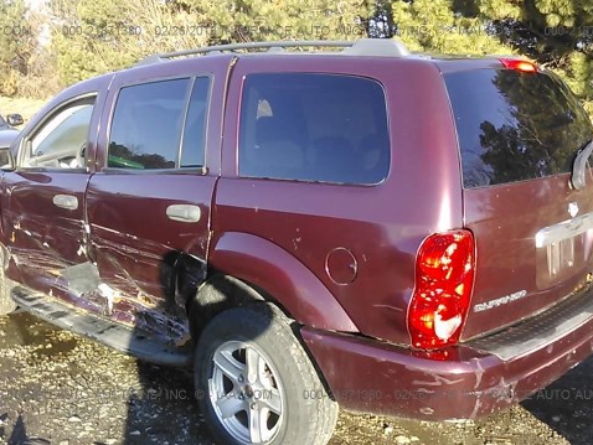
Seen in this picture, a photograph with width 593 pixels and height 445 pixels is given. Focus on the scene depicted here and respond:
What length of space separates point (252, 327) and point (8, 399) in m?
1.86

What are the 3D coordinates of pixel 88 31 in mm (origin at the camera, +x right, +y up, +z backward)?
(-6408, 5879, -19714)

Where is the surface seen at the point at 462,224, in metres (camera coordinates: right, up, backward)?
(0.64, -0.01, -2.46)

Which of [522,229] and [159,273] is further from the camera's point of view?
[159,273]

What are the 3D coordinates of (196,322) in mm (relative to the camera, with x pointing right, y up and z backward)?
(-530, -534, -3331)

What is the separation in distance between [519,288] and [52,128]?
11.2 feet

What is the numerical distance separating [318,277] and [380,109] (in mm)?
752

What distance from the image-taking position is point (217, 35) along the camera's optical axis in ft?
49.4

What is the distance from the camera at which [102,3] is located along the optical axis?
1820cm

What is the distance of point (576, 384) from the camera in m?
3.94

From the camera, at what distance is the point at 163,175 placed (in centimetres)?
343

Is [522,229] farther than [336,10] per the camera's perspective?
No

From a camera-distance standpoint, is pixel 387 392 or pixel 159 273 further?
pixel 159 273

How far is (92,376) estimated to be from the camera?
13.5 ft

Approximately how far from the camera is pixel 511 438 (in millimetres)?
3388

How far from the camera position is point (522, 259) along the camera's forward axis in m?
2.72

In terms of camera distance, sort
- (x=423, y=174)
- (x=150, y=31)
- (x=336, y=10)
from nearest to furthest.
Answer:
1. (x=423, y=174)
2. (x=336, y=10)
3. (x=150, y=31)

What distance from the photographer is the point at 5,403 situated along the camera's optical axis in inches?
147

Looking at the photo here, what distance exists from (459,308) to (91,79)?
9.55 feet

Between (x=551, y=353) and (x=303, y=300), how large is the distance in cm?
112

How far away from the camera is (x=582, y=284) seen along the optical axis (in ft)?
10.7

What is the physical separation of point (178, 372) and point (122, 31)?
1599cm

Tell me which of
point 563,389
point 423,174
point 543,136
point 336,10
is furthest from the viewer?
point 336,10
